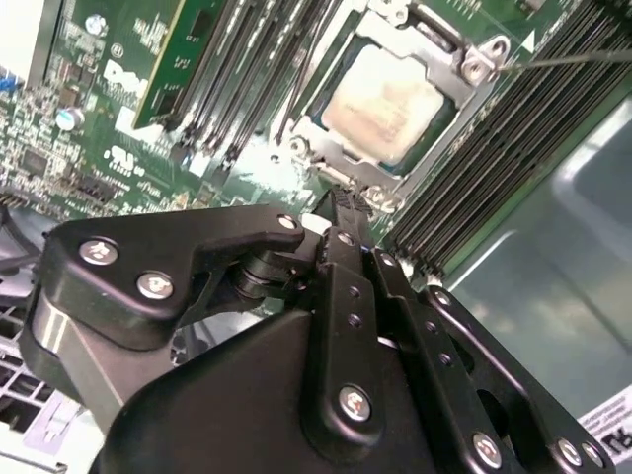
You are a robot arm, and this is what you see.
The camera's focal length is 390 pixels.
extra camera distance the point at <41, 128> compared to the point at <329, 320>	11 cm
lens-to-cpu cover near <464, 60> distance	16 cm
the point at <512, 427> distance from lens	9 cm
